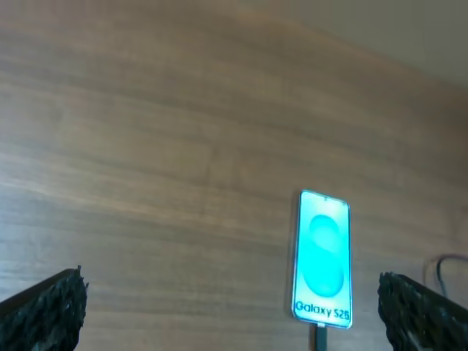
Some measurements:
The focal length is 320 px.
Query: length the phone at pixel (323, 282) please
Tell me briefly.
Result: 0.148 meters end to end.
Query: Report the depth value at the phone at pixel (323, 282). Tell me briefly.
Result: About 0.343 meters.
